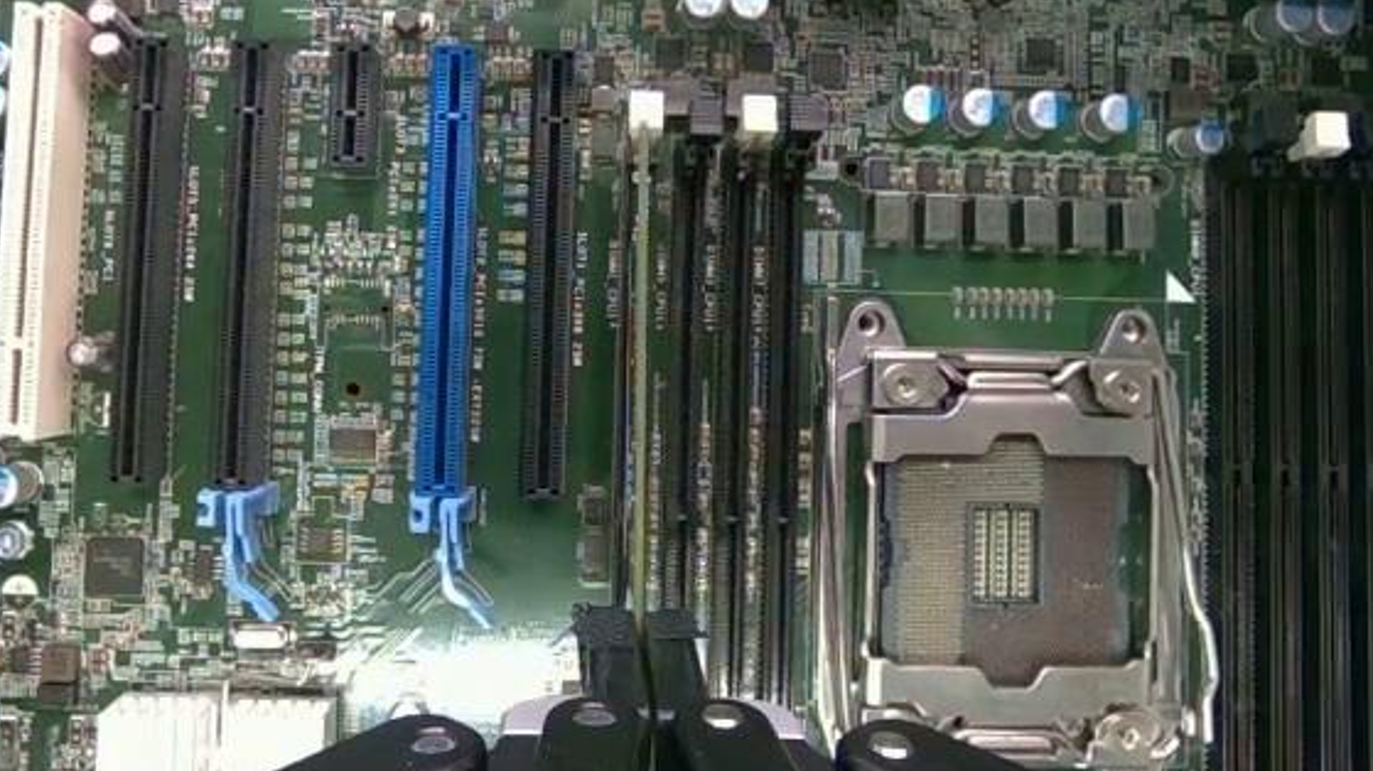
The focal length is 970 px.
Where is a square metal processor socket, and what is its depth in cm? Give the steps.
Position in the image: (1008, 541)
Edge pixels: (825, 547), (1195, 560)
Size in pixels = √((1195 − 825)² + (560 − 547)²) = 370 px
Actual size ≈ 7.8 cm
Distance = focal length × actual size ÷ size in pixels = 970 × 7.8 ÷ 370 = 20.4 cm
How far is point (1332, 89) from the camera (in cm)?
20.7
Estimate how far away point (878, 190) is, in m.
0.203
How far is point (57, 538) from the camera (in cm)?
19.6
